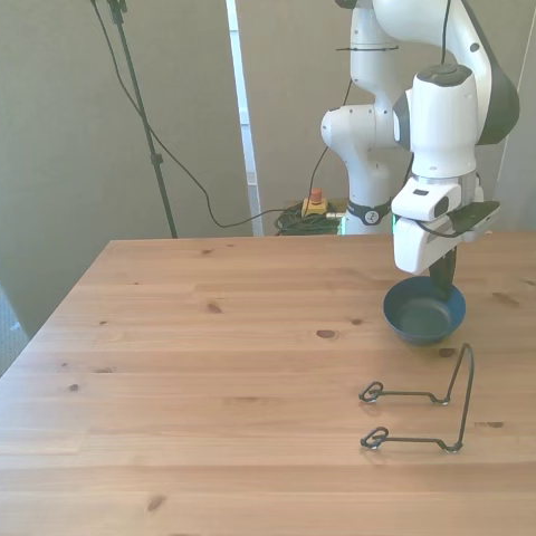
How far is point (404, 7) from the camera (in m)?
0.69
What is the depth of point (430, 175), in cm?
57.9
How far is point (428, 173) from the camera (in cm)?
58.0
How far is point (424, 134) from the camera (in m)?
0.56
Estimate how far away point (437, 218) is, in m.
0.57
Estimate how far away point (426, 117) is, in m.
0.55
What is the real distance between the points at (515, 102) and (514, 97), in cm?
0.6
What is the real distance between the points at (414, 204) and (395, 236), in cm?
5.0
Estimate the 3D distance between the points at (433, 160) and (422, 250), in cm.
12.0
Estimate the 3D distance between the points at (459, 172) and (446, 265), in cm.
15.6
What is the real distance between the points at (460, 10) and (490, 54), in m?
0.09
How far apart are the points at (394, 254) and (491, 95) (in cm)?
25.7
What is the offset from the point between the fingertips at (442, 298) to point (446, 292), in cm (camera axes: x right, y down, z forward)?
-0.2, -1.2, -2.3
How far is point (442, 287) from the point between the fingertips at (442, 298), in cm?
3.4
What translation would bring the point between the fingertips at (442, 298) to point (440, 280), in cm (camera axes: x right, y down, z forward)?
-1.4, -3.0, -3.2
